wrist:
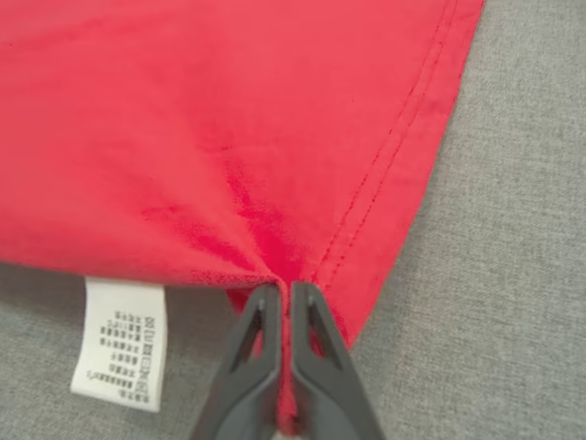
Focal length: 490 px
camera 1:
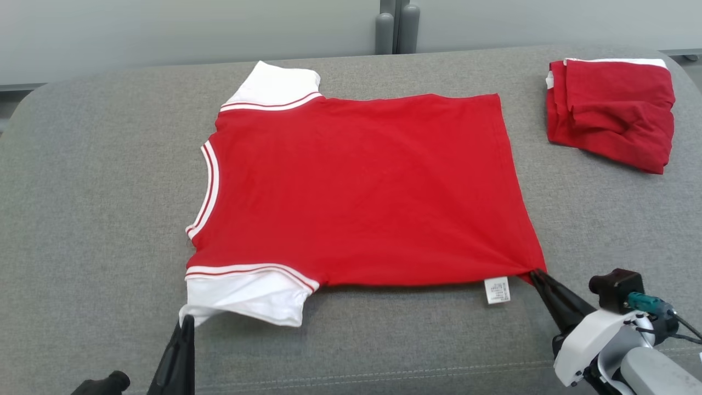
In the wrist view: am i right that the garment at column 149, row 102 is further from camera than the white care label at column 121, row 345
yes
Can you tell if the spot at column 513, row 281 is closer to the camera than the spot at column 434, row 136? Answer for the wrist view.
yes
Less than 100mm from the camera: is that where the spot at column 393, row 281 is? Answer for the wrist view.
no
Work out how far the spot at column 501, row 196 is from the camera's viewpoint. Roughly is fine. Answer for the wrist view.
171mm
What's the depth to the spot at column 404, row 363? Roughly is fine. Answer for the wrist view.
140mm
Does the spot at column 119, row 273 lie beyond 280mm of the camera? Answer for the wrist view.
no
